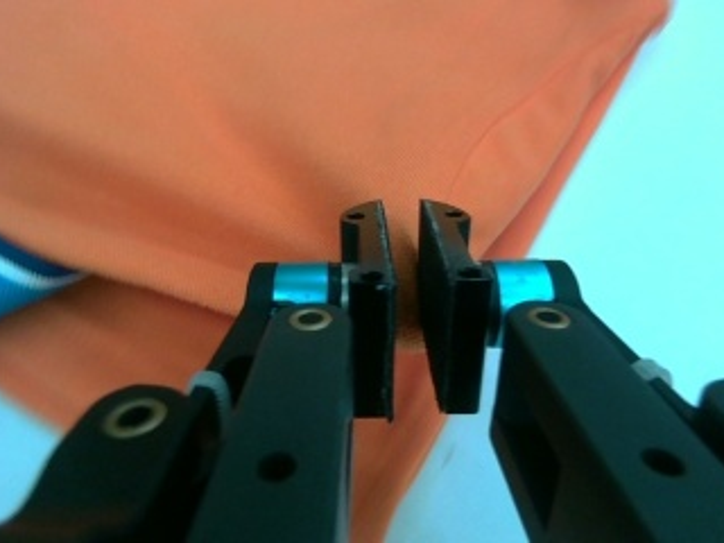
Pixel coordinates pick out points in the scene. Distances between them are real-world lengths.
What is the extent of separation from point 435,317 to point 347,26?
154 mm

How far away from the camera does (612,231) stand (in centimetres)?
16.8

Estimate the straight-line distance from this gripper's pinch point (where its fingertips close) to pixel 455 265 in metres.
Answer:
0.026

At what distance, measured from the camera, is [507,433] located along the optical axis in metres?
0.079

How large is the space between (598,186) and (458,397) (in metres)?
0.121

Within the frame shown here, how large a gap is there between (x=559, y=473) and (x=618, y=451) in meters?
0.011

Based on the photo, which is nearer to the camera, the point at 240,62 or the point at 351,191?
the point at 351,191

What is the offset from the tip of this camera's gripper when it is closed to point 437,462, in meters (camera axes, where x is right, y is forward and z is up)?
(0.011, 0.016, -0.044)

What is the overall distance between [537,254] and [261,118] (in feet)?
0.350

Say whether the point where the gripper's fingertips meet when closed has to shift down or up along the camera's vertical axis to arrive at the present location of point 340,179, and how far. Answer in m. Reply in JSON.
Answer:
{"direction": "up", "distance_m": 0.037}

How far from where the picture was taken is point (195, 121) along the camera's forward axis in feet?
0.566

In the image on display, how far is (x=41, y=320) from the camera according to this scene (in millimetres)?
144

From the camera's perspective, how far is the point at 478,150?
17.6 cm

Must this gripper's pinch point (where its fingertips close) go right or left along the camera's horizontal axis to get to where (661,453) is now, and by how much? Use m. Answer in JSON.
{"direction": "right", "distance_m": 0.023}

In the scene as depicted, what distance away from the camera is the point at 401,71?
19.4 cm

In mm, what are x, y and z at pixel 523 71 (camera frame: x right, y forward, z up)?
(65, 197, 81)

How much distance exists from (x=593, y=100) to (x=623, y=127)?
1.7cm

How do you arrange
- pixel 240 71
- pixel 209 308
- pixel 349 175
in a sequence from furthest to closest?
pixel 240 71 → pixel 349 175 → pixel 209 308

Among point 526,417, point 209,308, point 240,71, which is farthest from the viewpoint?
point 240,71

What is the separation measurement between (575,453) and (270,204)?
0.122 metres

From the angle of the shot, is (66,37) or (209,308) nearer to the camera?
(209,308)

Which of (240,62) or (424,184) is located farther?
(240,62)

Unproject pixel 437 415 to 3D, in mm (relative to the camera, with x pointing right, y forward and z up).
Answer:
(20, 127, -37)

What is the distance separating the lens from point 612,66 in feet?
0.667

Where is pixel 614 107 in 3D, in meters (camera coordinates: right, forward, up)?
(0.102, 0.198, 0.066)

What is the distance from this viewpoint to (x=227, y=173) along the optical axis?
0.162m

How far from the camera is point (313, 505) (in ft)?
0.153
